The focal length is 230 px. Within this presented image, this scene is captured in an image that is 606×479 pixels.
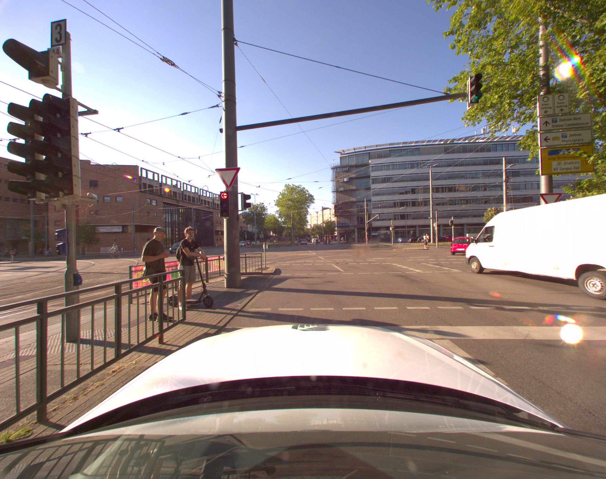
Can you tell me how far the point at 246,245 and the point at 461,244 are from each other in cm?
5259

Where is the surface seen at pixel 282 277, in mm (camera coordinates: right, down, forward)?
(-1039, 1611, 9537)

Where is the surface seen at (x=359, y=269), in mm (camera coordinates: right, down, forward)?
(2623, 1549, 11376)

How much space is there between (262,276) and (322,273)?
8.82 feet

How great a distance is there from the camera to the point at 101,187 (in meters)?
52.2

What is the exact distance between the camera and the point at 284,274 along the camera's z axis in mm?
10288

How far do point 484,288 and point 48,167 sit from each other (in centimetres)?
990

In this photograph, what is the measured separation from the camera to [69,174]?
318 cm

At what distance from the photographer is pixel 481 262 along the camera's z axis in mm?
9348

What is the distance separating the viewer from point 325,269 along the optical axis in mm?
11633

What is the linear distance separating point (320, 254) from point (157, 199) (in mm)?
55901

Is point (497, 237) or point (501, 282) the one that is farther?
point (497, 237)

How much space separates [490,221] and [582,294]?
11.7ft

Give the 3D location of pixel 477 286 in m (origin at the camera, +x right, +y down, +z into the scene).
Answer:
(5.23, 1.48, 6.98)

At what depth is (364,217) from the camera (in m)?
62.3

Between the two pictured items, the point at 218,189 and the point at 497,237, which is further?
the point at 497,237

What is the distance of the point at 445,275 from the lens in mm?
9014

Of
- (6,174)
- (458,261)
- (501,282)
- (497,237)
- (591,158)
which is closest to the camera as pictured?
(501,282)

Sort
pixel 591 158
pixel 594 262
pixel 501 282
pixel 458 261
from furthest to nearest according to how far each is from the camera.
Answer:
pixel 458 261
pixel 591 158
pixel 501 282
pixel 594 262

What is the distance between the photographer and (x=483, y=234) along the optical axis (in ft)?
30.3

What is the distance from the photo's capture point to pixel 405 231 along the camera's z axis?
59.7m

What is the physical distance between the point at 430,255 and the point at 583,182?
31.5 feet

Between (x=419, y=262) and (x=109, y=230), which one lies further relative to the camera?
(x=109, y=230)
